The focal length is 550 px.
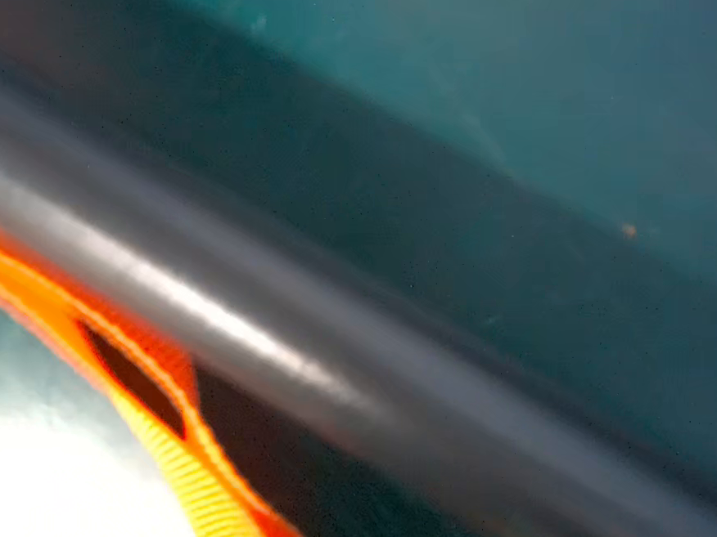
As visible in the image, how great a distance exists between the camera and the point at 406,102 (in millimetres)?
98

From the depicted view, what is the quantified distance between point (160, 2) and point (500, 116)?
2.41 inches

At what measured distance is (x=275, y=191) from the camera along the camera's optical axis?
3.78 inches

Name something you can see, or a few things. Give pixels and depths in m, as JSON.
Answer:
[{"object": "orange strap", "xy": [215, 507], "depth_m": 0.084}]

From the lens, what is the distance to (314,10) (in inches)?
3.86

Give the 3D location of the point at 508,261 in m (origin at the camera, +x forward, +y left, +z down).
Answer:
(0.097, -0.024, -0.001)

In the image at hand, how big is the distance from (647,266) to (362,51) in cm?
5.7

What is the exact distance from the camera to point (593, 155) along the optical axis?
0.10m

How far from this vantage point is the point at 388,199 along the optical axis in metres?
0.10

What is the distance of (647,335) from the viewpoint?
0.319 ft

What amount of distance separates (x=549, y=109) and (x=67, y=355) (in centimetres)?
9.1

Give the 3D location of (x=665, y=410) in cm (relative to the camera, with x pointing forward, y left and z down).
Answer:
(9.6, -4.8, 2.2)

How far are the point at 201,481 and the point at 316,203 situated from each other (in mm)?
47

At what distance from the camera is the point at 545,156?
98 mm

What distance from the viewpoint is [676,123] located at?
99 mm
